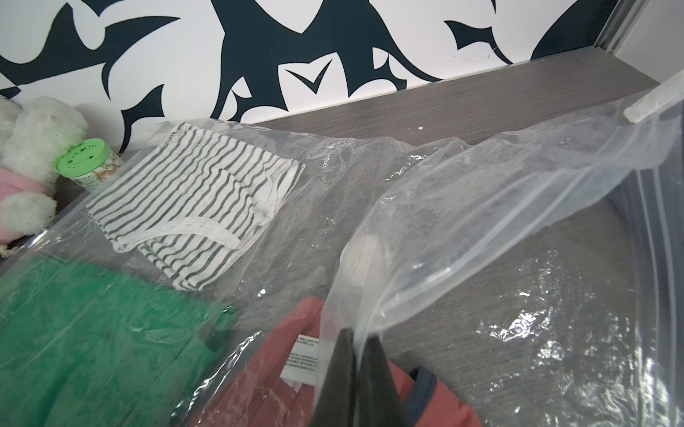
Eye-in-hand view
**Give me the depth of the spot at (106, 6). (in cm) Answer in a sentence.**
Relative to the camera, the spot at (106, 6) sits at a depth of 34.4 centimetres.

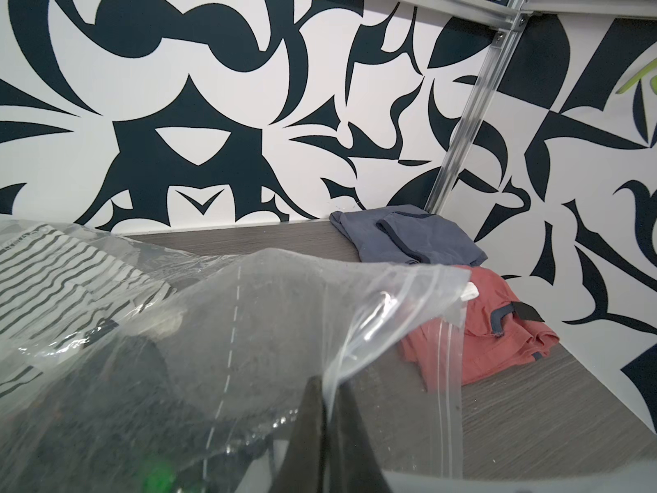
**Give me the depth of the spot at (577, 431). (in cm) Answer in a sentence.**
Relative to the camera, the spot at (577, 431) sits at a depth of 38.2 centimetres.

